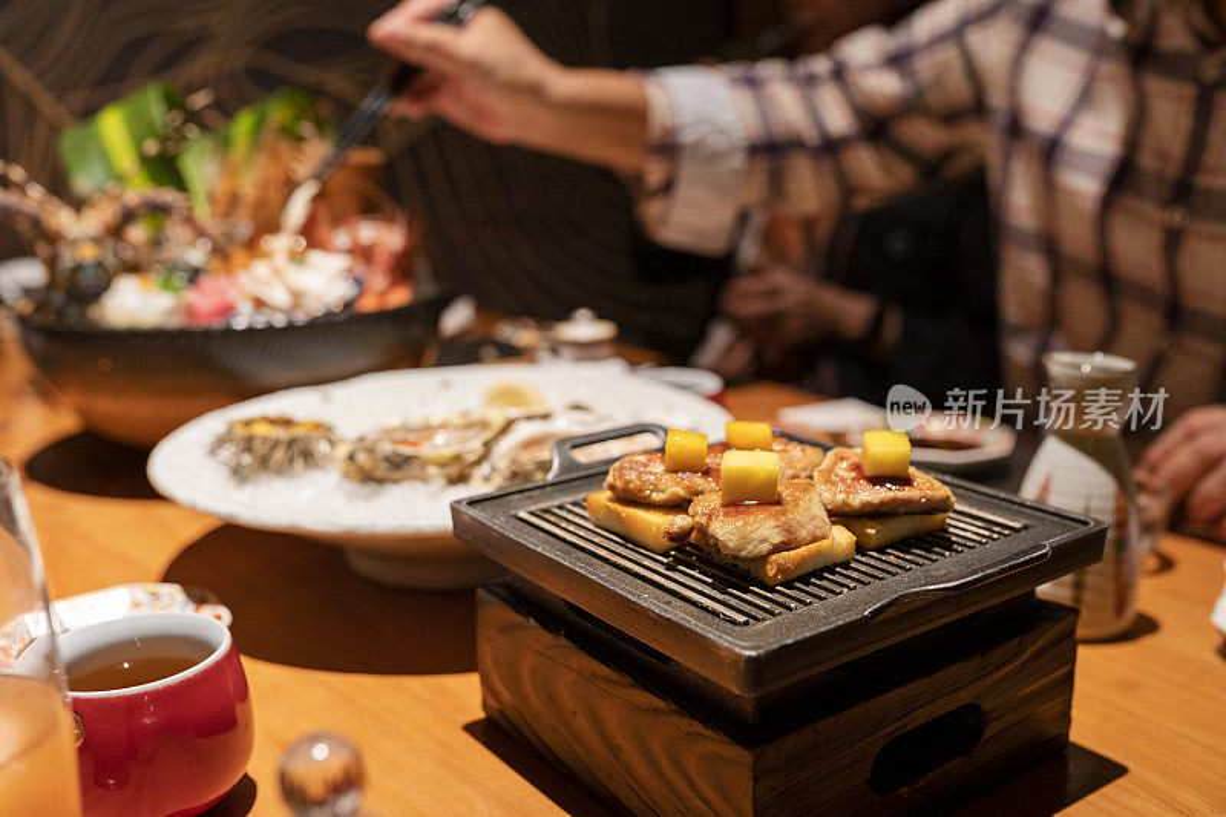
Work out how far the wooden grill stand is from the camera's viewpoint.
51.8 cm.
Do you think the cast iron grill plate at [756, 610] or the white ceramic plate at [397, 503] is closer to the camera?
The cast iron grill plate.
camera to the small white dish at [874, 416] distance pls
105.6 cm.
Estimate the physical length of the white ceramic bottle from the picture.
12.9 cm.
